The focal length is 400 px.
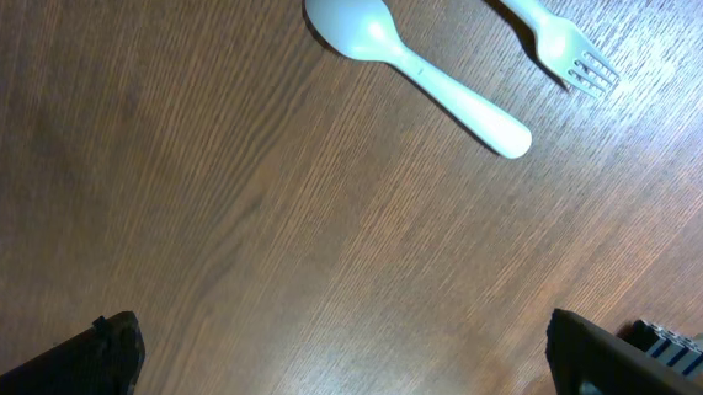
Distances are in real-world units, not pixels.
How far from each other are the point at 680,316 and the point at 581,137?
0.20m

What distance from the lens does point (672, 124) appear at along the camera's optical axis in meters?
0.26

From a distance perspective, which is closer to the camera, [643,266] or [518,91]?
[518,91]

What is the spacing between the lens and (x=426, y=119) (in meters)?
0.24

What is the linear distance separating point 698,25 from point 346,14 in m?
0.21

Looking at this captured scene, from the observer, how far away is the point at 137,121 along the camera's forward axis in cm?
22.6

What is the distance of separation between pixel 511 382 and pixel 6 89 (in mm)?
419

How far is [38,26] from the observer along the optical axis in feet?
0.66

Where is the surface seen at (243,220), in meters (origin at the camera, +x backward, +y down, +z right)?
(-0.259, 0.015, -0.071)

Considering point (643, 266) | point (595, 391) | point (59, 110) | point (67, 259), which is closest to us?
point (595, 391)

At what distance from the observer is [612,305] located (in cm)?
32.5

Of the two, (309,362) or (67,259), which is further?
(309,362)

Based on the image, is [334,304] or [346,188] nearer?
[346,188]

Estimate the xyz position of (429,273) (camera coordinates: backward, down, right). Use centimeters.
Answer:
(-29.3, 5.5, 5.6)

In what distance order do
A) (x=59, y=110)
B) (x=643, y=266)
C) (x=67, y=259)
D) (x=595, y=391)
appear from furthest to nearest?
1. (x=643, y=266)
2. (x=67, y=259)
3. (x=59, y=110)
4. (x=595, y=391)

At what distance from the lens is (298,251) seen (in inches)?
10.77

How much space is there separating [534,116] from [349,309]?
0.18 m

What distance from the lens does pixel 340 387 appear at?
13.09 inches

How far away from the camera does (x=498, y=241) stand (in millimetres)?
287

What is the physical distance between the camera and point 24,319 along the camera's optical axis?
27.4cm

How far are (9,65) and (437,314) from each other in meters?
0.32

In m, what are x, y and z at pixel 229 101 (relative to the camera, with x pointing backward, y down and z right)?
(-0.227, -0.056, -0.071)

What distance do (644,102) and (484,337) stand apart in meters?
0.20
